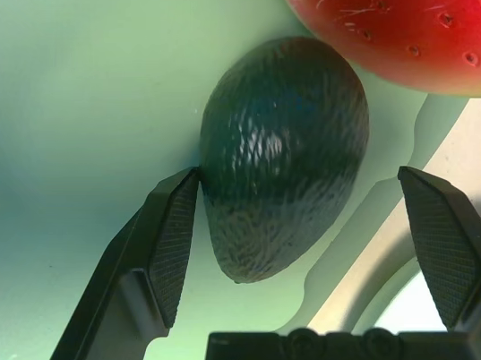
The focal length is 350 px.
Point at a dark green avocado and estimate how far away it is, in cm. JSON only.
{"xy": [284, 141], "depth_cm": 10.7}
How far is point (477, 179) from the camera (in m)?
0.205
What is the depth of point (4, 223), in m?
0.123
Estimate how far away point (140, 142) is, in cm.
13.4
